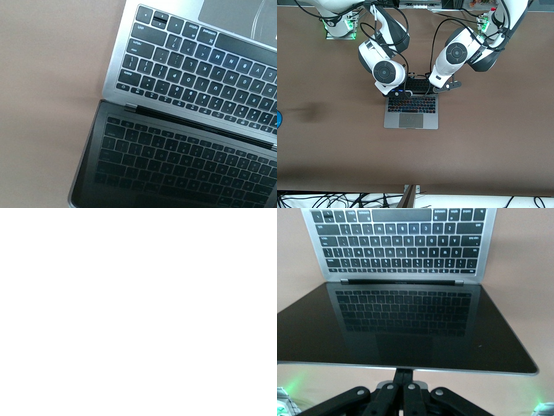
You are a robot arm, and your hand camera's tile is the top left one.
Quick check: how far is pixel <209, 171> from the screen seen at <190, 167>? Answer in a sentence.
The Euclidean distance from pixel <209, 171> to the screen seen at <190, 167> measures 0.8 inches.
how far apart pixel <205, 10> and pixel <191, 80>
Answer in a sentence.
The vector from pixel <205, 10> to pixel <191, 80> has a length of 3.2 inches.
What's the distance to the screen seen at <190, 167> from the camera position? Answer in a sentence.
The screen seen at <190, 167> has a depth from the camera of 8.7 inches.
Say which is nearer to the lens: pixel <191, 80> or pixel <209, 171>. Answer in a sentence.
Of pixel <191, 80> and pixel <209, 171>, the camera is closer to pixel <209, 171>.
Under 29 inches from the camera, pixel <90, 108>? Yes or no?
Yes.
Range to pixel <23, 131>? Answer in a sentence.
The camera sees pixel <23, 131> at a depth of 12.4 inches.
